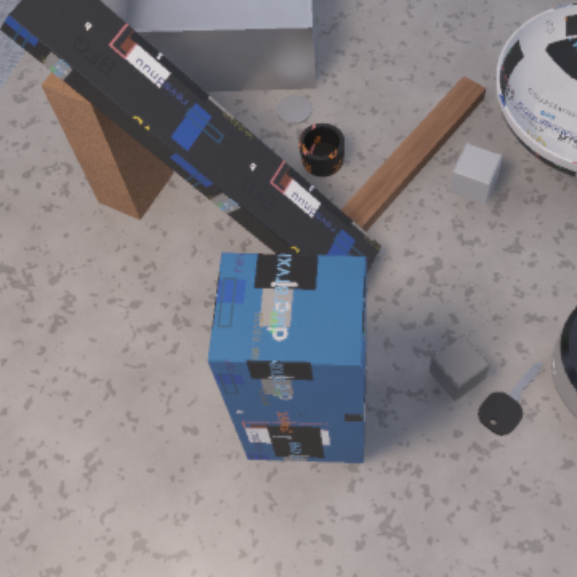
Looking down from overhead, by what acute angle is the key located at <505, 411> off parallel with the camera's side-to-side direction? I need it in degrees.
47°.

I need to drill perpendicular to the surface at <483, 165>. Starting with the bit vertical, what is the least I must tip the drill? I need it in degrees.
0°.

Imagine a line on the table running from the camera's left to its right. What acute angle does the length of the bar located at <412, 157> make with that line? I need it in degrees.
50°.

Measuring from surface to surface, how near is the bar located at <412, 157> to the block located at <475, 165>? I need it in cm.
2.0 centimetres.

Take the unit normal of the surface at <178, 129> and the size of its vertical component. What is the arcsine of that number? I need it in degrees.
51°.

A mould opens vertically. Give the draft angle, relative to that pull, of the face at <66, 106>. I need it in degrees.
0°.

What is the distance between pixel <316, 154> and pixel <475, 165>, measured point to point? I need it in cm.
11.0 centimetres.

